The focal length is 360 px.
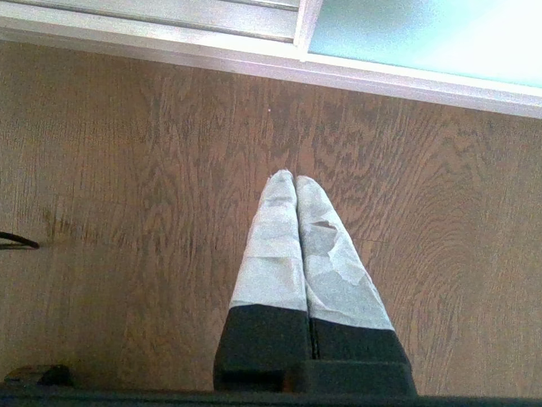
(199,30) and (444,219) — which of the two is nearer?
(199,30)

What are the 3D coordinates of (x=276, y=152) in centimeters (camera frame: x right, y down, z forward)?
(0.8, -7.9, 55.9)

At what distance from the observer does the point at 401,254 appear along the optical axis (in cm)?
57.8

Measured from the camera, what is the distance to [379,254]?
0.58 metres

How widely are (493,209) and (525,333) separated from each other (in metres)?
0.21

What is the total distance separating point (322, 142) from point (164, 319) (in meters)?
0.38

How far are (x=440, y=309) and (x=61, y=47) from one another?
2.365 ft

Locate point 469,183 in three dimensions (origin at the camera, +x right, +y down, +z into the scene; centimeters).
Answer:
(31.1, -3.0, 57.5)

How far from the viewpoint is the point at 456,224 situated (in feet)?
1.90

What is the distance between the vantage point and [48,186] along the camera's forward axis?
21.78 inches

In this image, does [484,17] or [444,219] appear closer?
[484,17]

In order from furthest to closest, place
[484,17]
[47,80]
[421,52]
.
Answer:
[47,80] > [421,52] > [484,17]

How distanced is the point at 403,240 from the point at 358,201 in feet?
0.31

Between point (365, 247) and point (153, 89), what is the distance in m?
0.41

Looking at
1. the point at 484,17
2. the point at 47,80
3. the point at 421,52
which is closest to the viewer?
the point at 484,17

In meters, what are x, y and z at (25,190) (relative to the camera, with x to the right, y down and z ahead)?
(-0.387, -0.020, 0.553)

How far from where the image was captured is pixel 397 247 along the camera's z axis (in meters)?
0.58

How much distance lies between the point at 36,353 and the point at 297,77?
0.60 m

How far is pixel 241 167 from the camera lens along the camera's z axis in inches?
22.02

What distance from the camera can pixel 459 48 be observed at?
39.0 cm

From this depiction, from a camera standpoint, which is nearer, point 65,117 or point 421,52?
point 421,52

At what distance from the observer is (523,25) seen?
328 mm

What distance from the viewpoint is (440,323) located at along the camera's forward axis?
0.59 m
